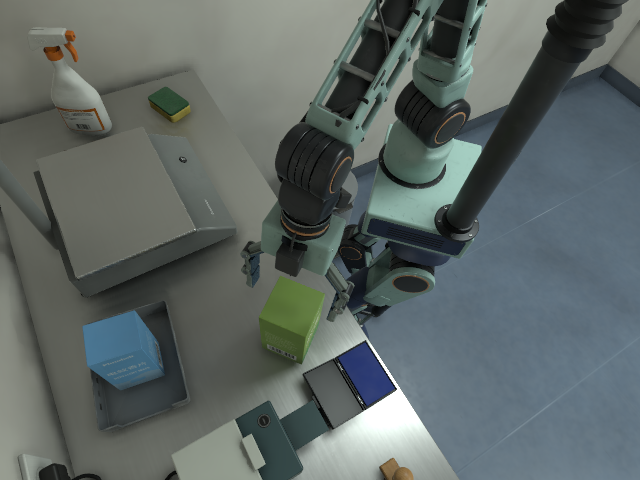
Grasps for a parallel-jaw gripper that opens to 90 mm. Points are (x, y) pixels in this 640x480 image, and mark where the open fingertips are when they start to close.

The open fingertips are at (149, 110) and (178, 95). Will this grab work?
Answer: Yes

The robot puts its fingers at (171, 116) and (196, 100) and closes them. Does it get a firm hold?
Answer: No

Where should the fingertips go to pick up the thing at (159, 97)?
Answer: [[164, 121], [191, 104]]

